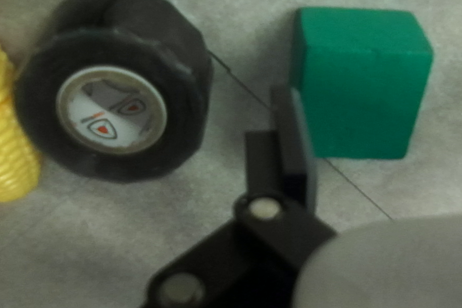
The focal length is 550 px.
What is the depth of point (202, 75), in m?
0.156
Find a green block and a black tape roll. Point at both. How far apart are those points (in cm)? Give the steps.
Green block: pixel (363, 48), depth ≈ 14.9 cm
Black tape roll: pixel (120, 63), depth ≈ 14.5 cm
Gap in the image plane ≈ 6.5 cm
Depth gap = 14.9 - 14.5 = 0.4 cm
Total distance = sqrt(gap in the image plane^2 + depth gap^2) = sqrt(6.5^2 + 0.4^2) = 6.5 cm
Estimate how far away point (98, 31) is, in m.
0.140
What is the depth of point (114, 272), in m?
0.246
